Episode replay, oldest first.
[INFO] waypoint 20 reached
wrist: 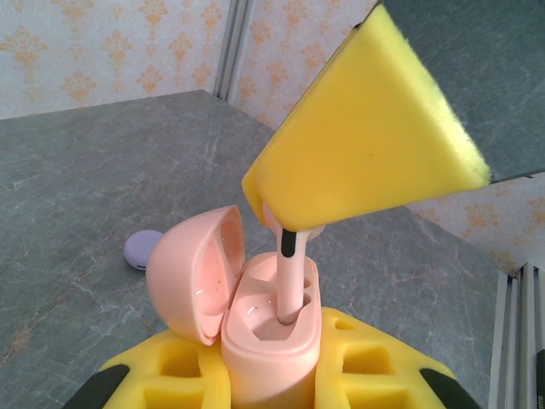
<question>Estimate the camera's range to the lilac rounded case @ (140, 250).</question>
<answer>Approximately 34.6 cm</answer>
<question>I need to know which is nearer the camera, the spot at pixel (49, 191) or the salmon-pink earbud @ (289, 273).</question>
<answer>The salmon-pink earbud @ (289, 273)</answer>
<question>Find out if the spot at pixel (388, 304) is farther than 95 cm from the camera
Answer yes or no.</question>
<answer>No</answer>
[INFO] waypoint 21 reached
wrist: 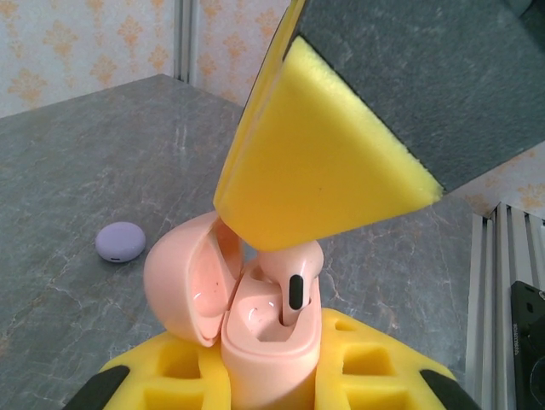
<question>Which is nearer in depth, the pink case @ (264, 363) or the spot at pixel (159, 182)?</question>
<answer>The pink case @ (264, 363)</answer>
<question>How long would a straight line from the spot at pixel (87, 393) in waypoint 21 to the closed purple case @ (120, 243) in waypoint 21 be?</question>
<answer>Approximately 31.4 cm</answer>
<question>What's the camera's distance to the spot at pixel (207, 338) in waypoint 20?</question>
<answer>Approximately 6.3 cm</answer>
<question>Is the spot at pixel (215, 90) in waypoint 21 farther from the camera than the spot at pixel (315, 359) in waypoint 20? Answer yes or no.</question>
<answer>Yes</answer>
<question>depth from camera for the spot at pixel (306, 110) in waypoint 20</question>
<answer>Approximately 6.2 cm</answer>
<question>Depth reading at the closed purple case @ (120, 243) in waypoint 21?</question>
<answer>Approximately 34.6 cm</answer>
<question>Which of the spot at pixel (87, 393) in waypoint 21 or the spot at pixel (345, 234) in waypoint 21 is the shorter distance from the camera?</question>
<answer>The spot at pixel (87, 393) in waypoint 21</answer>
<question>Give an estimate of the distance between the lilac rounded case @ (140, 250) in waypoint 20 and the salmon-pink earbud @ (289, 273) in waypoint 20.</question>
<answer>Approximately 30.6 cm</answer>
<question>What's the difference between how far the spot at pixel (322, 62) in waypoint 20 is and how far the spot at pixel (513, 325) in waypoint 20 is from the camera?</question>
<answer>Approximately 20.9 cm</answer>
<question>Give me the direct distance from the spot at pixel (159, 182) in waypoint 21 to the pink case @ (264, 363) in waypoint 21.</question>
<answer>Approximately 43.3 cm</answer>
